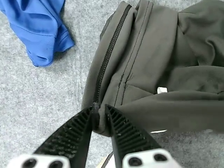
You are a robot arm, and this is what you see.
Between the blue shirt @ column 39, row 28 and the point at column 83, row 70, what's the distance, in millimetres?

~91 millimetres.

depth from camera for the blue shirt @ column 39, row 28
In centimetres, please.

~24.1 centimetres.

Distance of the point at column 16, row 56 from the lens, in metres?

~0.290 metres.

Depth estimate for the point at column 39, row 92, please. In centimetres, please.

~28.8 centimetres.

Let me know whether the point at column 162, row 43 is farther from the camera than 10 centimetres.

Yep.

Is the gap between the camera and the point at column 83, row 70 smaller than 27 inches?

Yep.

